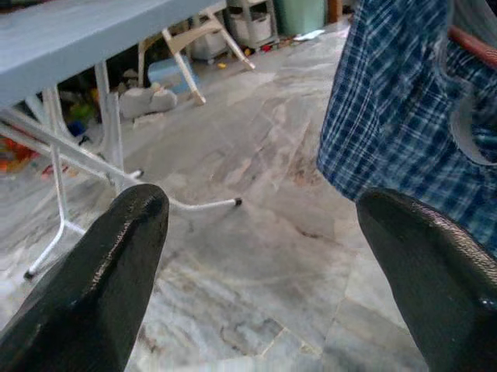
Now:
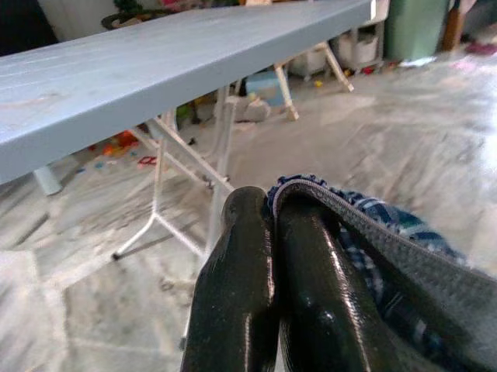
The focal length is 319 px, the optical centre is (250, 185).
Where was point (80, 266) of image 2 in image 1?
out of view
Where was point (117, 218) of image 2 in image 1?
[26, 235]
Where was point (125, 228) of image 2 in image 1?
[36, 244]
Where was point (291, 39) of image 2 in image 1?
[148, 20]
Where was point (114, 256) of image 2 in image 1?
[27, 275]
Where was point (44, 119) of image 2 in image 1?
out of view
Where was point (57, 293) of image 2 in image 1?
out of view
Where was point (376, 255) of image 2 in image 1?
on the gripper
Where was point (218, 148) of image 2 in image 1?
[110, 140]
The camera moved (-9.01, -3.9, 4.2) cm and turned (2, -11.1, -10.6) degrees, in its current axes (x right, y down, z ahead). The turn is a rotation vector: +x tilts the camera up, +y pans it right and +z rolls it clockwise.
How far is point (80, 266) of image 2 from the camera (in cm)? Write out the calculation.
Match in image 1: out of view, so can't triangulate
Depth: about 117.9 cm
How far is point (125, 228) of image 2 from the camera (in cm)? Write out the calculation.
Match in image 1: (36, 244)
Lens distortion: small
With the camera's turn undone = (36, 244) rotated by (-2, 11.1, 10.6) degrees = (108, 218)
Disparity in x = 108 - 125 = -17 px
Pixels from centre = 108 - 250 = -142 px
Depth = (focal length * move right - pixels from centre * move ahead) / disparity = (319 * (-9.01) - (-142) * 4.2) / (-17) = (-2874.19 - (-596.4)) / (-17) = -2277.79 / (-17) = 134.0 cm
